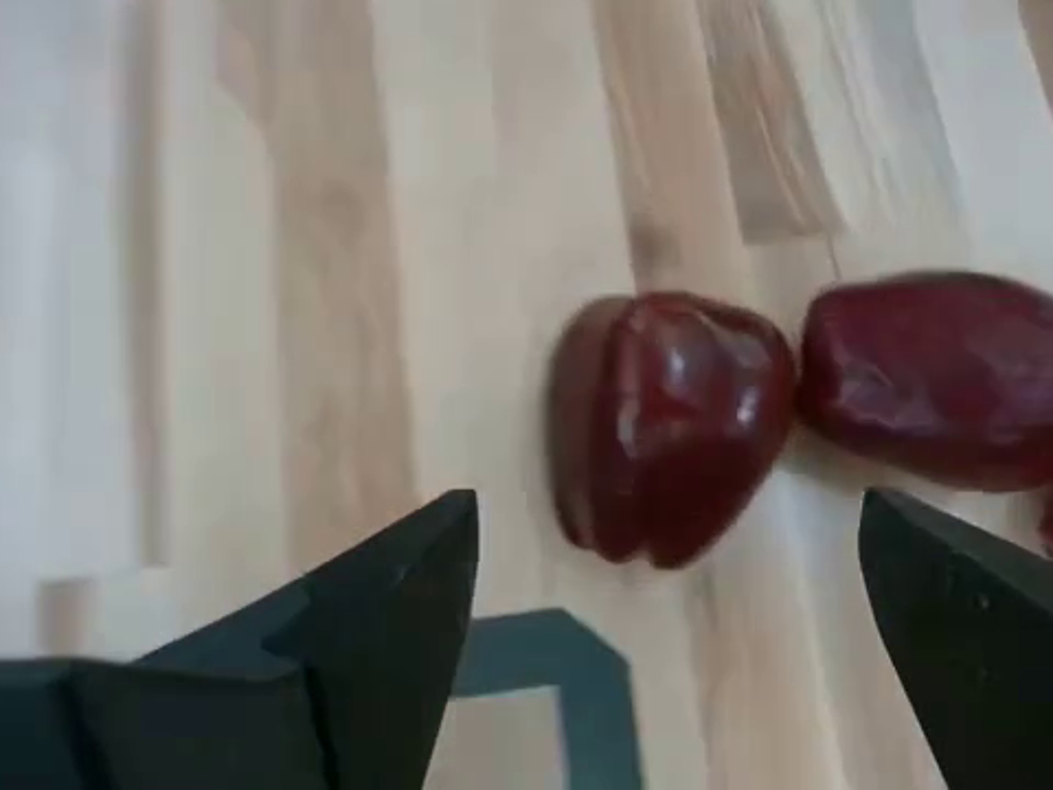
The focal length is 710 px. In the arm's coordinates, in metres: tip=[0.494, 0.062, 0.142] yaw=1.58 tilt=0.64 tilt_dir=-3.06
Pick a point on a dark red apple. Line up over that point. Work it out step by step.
Dark red apple: pixel (672, 380)
Spot straight below the gripper: (651, 558)
Error right in the image: about 0.005 m
Error up in the image: about 0.045 m
Image right, in the arm's axes = (cos(yaw), sin(yaw)) = (cos(1.58), sin(1.58)) = (-0.009, 1.000)
Image up, in the arm's axes = (-sin(yaw), cos(yaw)) = (-1.000, -0.009)
Move = error right * image right + error up * image up = 0.005 * (-0.009, 1.000) + 0.045 * (-1.000, -0.009) = (-0.045, 0.005) m
Goal = tip + move = (0.494, 0.062) + (-0.045, 0.005) = (0.449, 0.067) m
Length of the move = sqrt((-0.045)^2 + 0.005^2) = 0.045 m
Lined up before moving (within 0.02 m)? 0.045 >= 0.02, so no
